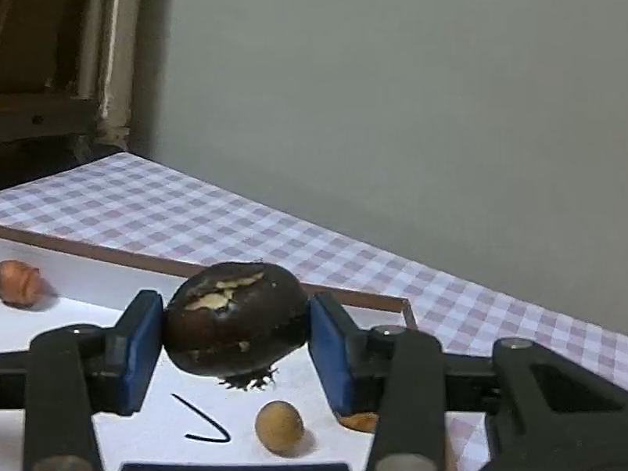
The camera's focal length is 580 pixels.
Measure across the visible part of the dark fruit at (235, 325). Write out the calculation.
Actual size ≈ 2.9 cm
Opposite edges: (233, 381), (238, 263)
Apparent size = √((238 - 233)² + (381 - 263)²) = 118 px
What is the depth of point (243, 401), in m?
0.310
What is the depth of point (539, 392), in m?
0.070
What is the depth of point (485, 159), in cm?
50.2
